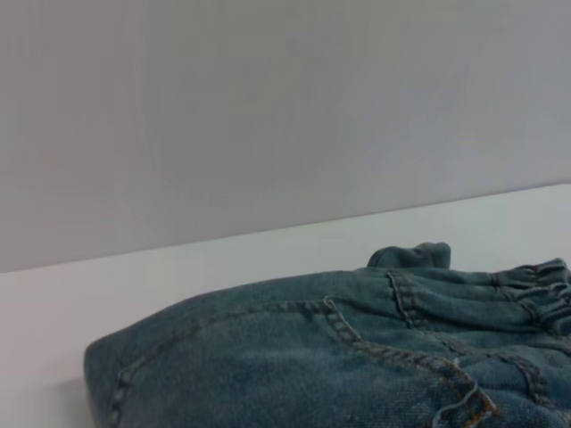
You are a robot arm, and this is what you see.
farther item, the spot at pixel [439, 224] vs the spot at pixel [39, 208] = spot at pixel [439, 224]
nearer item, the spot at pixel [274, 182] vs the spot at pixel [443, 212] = spot at pixel [274, 182]
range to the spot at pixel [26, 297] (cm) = 34
